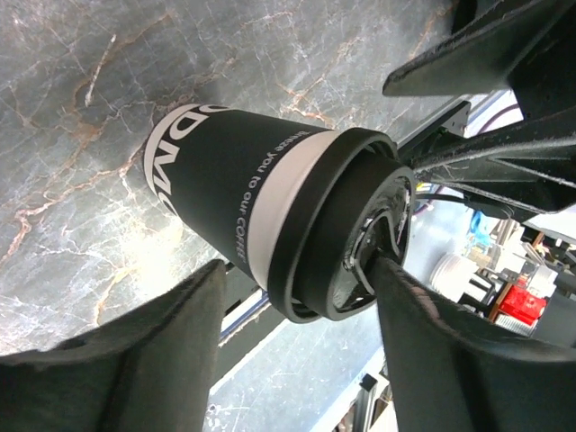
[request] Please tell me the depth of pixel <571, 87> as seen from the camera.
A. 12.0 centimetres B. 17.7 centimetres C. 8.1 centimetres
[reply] B. 17.7 centimetres
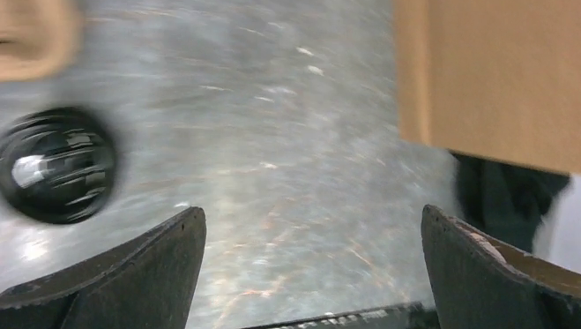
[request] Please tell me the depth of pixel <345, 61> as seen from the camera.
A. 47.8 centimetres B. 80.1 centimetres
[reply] A. 47.8 centimetres
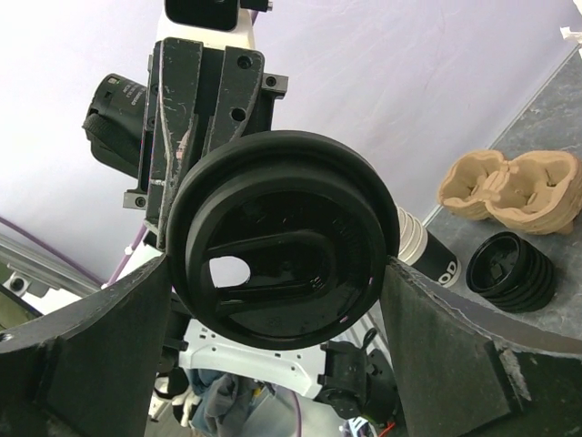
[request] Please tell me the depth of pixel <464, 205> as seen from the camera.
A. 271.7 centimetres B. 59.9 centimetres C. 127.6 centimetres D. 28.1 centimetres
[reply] B. 59.9 centimetres
